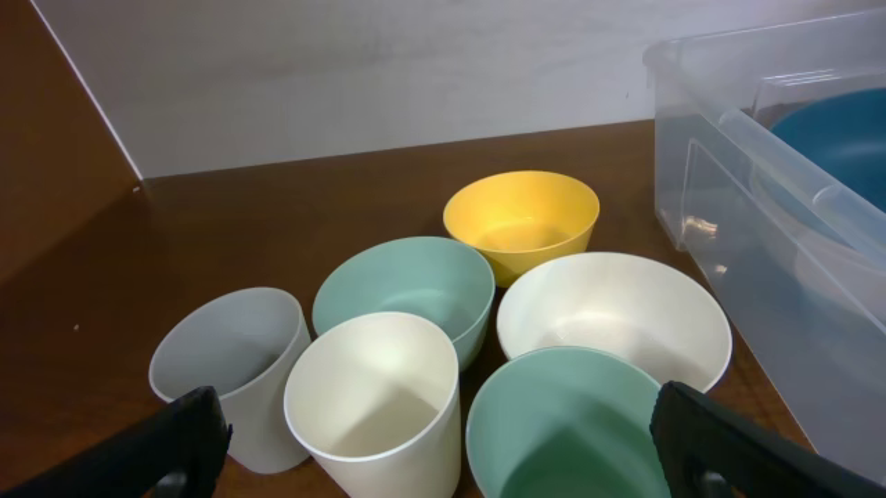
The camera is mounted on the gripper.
Along the approach vector, what's the offset from the TCP to the blue bowl at pixel (847, 127)?
A: 10.4 in
B: 15.7 in
C: 6.9 in
Answer: A
How far do you have to raise or lower the gripper, in its own frame, to point straight at the teal cup at pixel (568, 436)?
A: down by 3.9 in
B: up by 3.9 in
Answer: A
Say how far the tool tip is from the cream cup at pixel (371, 401).
A: 5.9 in
B: 4.1 in
C: 2.8 in
D: 1.9 in
Answer: A
Exercise: find the lateral displacement from the fingertips to the teal cup at pixel (568, 436).
A: left by 2.3 in
B: right by 2.3 in
Answer: B
Whether the blue bowl at pixel (847, 127) is to the gripper's right.
A: Yes
B: No
Answer: A
What is the distance between the camera and the teal cup at pixel (568, 436)?
A: 8.3 in
B: 14.5 in
C: 44.4 in
D: 25.4 in
Answer: A
